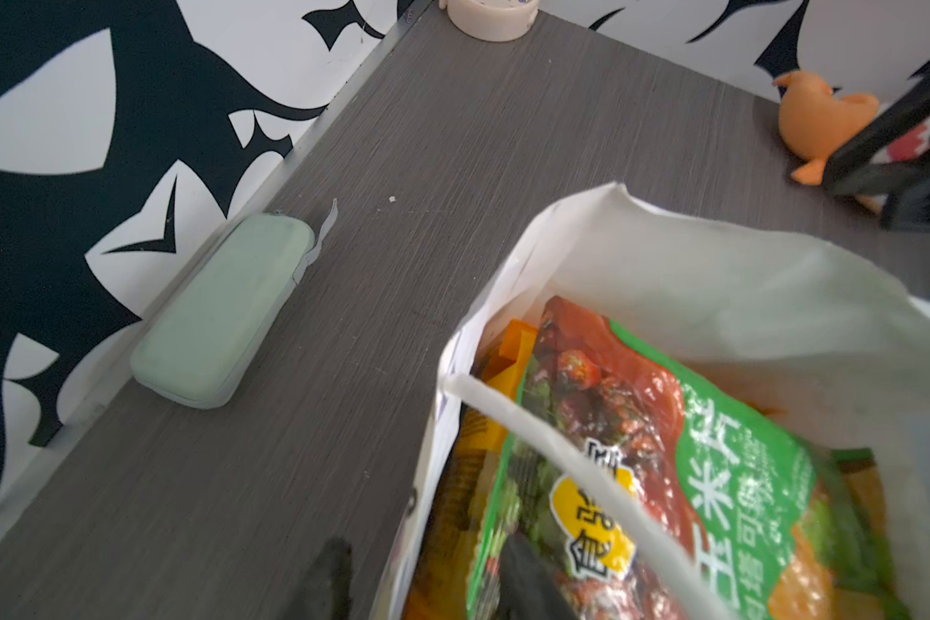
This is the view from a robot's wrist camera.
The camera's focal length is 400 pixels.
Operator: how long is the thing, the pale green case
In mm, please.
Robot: 169
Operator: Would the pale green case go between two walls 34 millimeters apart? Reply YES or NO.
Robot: NO
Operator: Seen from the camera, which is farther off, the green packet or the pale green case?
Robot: pale green case
